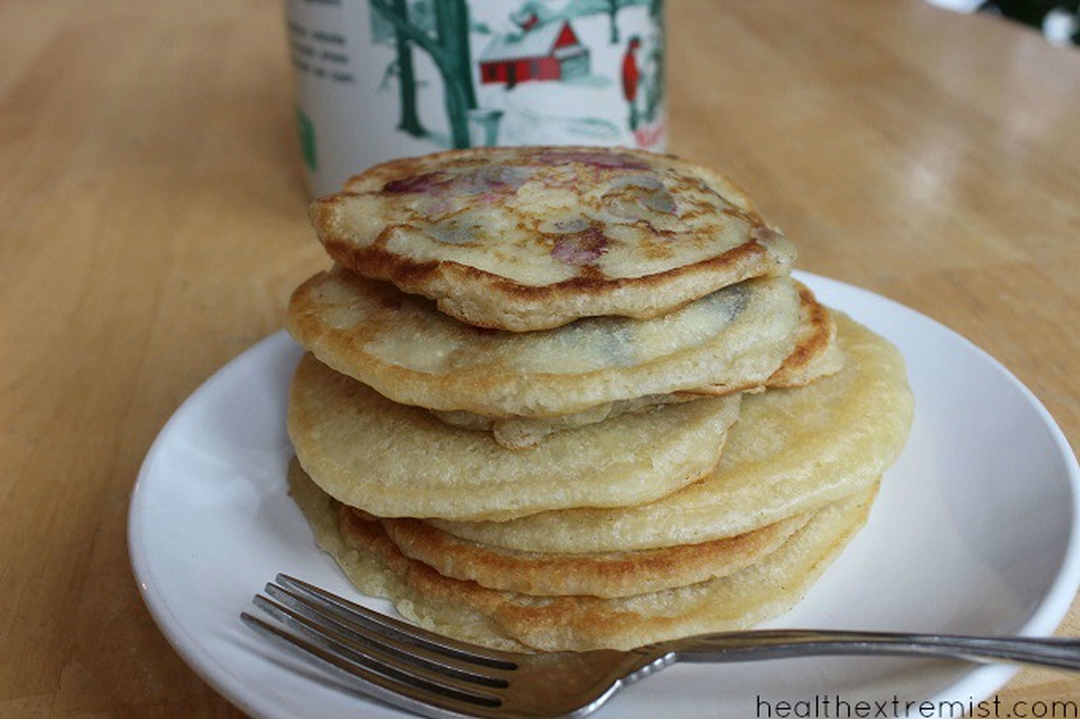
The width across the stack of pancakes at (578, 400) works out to 12 cm.
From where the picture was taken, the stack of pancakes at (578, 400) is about 31 cm away.
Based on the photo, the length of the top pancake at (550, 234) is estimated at 10 cm.
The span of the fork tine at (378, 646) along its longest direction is 5 cm.
